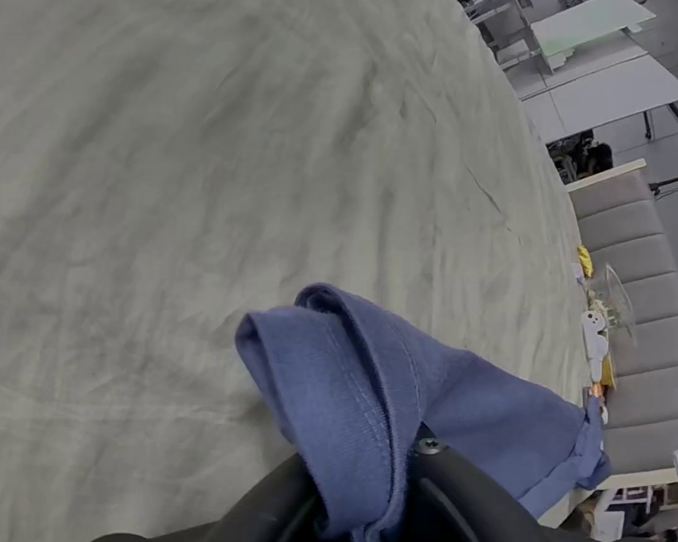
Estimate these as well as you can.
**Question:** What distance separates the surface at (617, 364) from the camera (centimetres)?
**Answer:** 83.2

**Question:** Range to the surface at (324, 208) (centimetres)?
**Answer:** 16.6

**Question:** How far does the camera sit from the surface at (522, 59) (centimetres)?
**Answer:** 313.2

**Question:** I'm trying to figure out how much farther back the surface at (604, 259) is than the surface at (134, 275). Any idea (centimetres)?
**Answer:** 89.9

